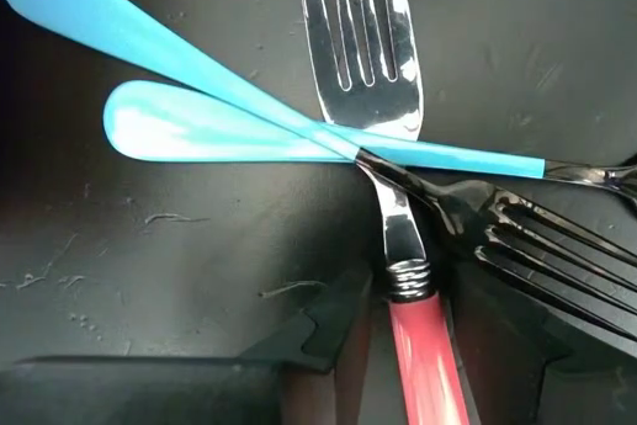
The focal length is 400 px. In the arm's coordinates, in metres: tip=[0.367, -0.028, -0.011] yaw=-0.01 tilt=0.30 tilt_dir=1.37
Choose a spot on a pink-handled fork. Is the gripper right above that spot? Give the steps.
Pink-handled fork: pixel (399, 245)
Going straight down, the gripper lands at: (408, 277)
Offset right in the image: about -0.003 m
Offset up in the image: about 0.010 m
Image right, in the arm's axes = (cos(yaw), sin(yaw)) = (cos(-0.01), sin(-0.01)) = (1.000, -0.010)
Image up, in the arm's axes = (-sin(yaw), cos(yaw)) = (0.010, 1.000)
Move = offset right * image right + offset up * image up = -0.003 * (1.000, -0.010) + 0.010 * (0.010, 1.000) = (-0.003, 0.010) m
Target = tip + move = (0.367, -0.028) + (-0.003, 0.010) = (0.364, -0.018) m
Length of the move = sqrt((-0.003)^2 + 0.010^2) = 0.010 m
Lined up (within 0.02 m)? 0.010 < 0.02, so yes
